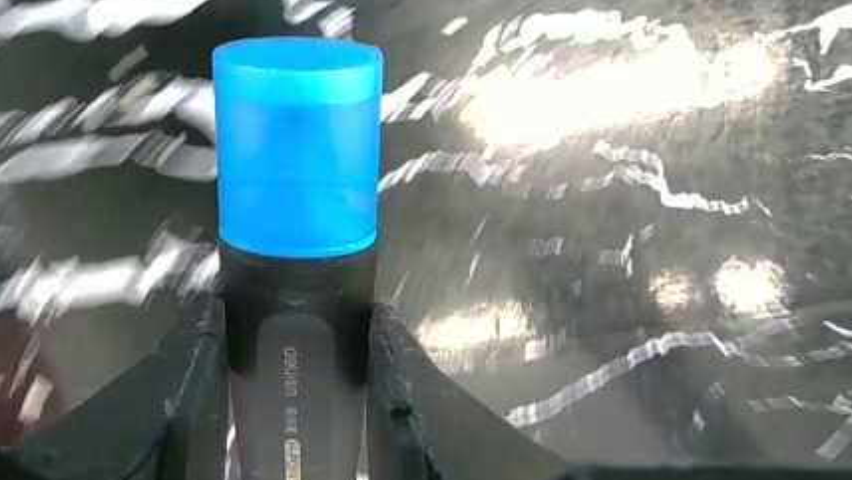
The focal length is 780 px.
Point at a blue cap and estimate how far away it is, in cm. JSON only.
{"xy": [299, 98], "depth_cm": 11.3}
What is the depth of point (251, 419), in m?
0.148
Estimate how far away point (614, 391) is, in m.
0.220
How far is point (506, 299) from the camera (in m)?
0.206
